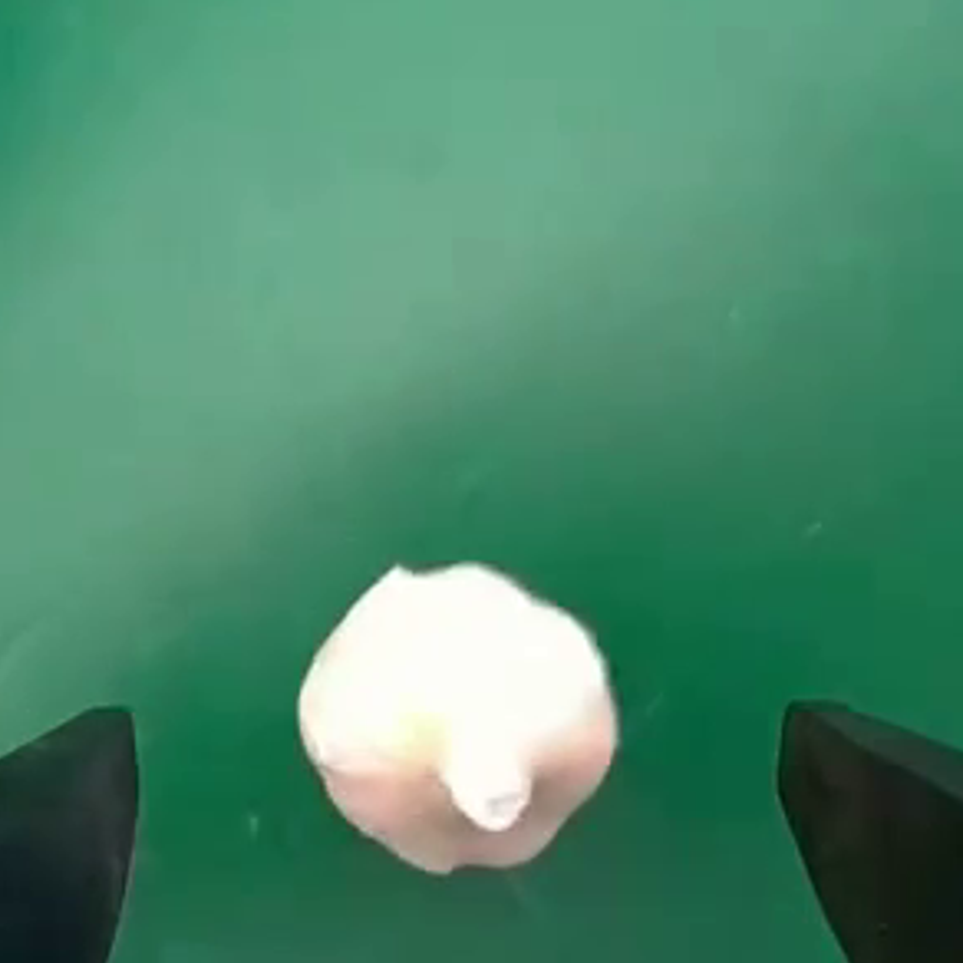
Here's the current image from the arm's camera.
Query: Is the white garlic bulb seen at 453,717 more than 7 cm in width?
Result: no
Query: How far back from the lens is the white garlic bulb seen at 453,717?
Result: 4.8 in
